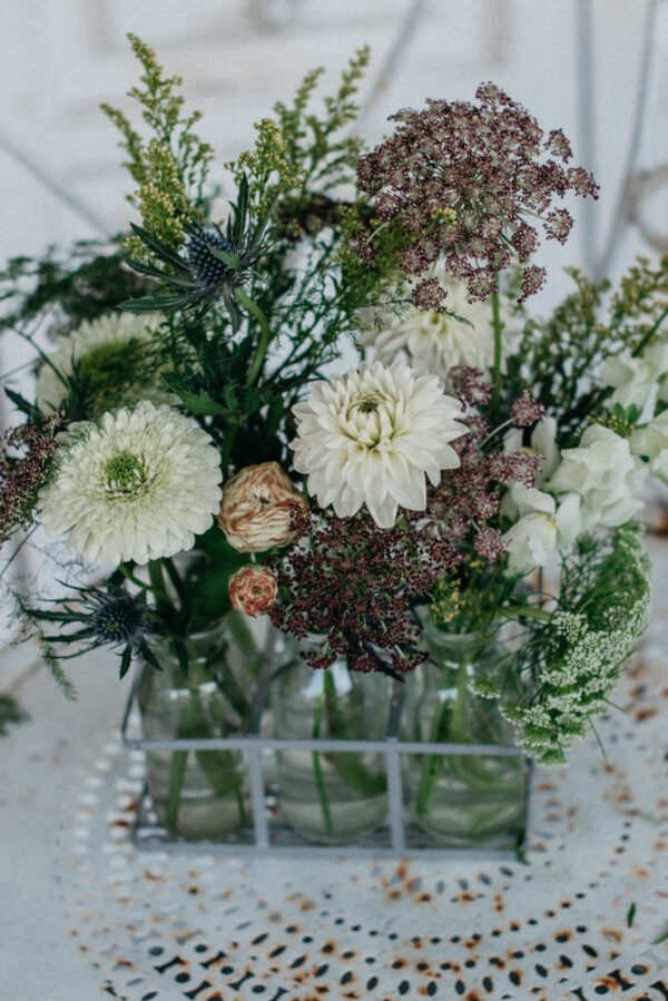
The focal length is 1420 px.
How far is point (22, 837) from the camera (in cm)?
82.2
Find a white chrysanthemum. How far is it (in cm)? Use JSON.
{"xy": [134, 486], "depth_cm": 64.8}
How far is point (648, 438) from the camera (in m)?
0.696
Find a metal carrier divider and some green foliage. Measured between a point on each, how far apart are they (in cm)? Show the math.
Metal carrier divider: pixel (324, 746), depth ~ 75.3 cm
Green foliage: pixel (581, 643), depth ~ 68.5 cm
Gap across the image ~ 13.9 cm
Depth gap = 75.3 - 68.5 = 6.8 cm
Total distance = sqrt(gap across the image**2 + depth gap**2) = sqrt(13.9**2 + 6.8**2) = 15.5 cm
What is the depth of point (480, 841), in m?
0.797
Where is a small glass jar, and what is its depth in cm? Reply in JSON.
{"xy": [199, 716], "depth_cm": 78.8}
